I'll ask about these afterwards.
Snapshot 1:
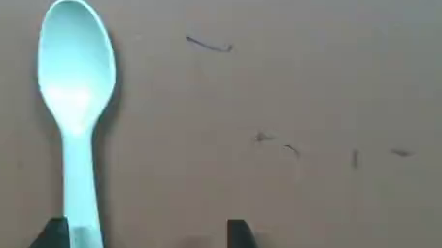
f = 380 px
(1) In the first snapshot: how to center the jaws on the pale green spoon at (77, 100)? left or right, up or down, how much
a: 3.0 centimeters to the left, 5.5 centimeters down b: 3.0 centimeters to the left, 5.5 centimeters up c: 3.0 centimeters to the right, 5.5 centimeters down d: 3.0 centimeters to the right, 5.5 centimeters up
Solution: b
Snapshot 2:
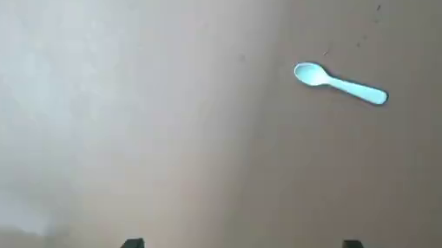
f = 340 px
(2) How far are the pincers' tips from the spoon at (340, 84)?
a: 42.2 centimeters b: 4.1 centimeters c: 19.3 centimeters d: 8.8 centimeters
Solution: a
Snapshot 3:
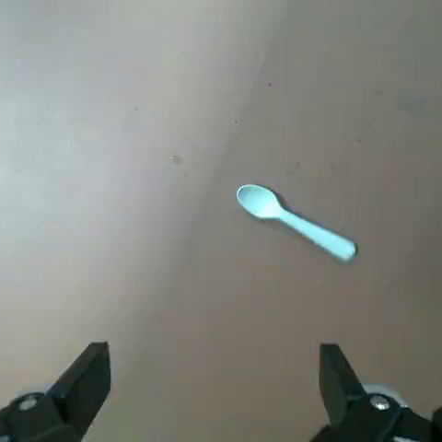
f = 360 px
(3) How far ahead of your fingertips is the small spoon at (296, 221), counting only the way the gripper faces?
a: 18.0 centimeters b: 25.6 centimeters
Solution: b
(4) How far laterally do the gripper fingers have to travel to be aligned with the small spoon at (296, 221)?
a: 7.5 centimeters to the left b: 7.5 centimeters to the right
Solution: b
